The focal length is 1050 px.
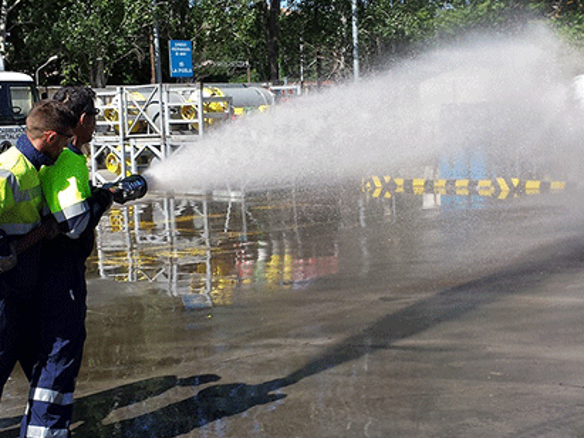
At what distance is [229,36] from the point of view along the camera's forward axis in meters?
38.4

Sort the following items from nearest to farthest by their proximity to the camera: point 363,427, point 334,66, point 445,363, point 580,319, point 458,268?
1. point 363,427
2. point 445,363
3. point 580,319
4. point 458,268
5. point 334,66

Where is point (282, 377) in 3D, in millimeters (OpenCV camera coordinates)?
(-61, 957, 6333)

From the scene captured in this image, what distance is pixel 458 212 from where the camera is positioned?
48.0 ft

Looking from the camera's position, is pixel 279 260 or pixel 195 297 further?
pixel 279 260

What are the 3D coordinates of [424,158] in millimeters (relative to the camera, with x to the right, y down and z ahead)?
(2854, -1307, 22931)

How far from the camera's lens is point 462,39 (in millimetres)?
34763

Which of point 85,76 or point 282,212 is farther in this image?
point 85,76

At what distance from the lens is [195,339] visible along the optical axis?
7.48 meters

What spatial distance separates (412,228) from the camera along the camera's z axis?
1310cm

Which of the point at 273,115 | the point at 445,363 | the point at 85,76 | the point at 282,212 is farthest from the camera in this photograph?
the point at 85,76

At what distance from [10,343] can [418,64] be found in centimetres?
3313

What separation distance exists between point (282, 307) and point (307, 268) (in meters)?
1.95

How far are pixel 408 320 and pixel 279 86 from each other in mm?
21676

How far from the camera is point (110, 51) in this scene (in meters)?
34.1

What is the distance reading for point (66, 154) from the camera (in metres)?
4.84

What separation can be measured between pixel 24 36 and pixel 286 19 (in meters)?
12.7

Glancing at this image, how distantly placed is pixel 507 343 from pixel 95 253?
241 inches

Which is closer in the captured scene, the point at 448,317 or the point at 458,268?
the point at 448,317

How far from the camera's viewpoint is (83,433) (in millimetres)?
5427

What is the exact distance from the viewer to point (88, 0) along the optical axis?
32.2 metres

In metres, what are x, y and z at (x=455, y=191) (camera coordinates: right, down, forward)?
(2.68, -0.45, 17.42)

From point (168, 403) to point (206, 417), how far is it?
389 millimetres
